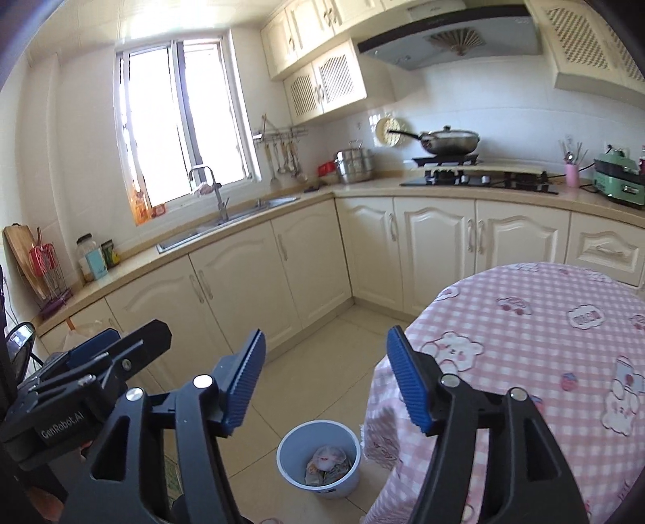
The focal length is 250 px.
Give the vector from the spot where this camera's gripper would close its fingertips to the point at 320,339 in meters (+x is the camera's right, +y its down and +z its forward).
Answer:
(-0.027, 0.371, 1.300)

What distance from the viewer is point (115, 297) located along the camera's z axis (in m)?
0.72

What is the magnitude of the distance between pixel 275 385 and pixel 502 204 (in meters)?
1.30

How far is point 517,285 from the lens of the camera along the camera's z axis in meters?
0.36

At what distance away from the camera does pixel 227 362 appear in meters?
0.09

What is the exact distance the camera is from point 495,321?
0.30m

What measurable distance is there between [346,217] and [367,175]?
1.451 ft

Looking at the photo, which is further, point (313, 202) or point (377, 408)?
point (313, 202)

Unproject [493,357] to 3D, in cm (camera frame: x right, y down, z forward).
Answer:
(21.4, 11.1, 24.9)

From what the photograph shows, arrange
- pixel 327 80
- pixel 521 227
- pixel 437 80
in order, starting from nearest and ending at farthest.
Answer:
pixel 521 227 → pixel 437 80 → pixel 327 80

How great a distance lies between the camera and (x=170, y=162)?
1310mm

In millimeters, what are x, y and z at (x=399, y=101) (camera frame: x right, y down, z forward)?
(497, -1123, 1323)

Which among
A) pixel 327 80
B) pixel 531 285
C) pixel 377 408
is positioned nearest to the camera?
pixel 377 408

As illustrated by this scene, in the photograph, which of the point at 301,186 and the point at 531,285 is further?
the point at 301,186

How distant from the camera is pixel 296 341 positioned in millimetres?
1404

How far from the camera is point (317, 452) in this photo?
682 mm

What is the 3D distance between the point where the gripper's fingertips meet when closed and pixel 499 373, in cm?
24.5

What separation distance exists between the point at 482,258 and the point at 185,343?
4.398 feet

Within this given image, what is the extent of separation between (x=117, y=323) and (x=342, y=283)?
1.28 meters

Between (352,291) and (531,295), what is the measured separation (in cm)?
132.6

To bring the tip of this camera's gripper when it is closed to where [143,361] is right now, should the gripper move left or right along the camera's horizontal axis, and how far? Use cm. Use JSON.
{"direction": "left", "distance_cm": 8.6}

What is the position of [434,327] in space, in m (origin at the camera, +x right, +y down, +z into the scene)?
(0.161, 0.084, 0.334)

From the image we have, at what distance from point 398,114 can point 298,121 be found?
76.2 cm

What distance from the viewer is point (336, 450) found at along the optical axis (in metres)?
0.68

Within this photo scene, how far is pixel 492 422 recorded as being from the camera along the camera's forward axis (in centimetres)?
6.0

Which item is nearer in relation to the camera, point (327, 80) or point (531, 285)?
point (531, 285)

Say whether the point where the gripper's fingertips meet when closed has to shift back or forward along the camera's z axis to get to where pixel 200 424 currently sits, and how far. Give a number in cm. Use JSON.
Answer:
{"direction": "back", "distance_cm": 7.3}
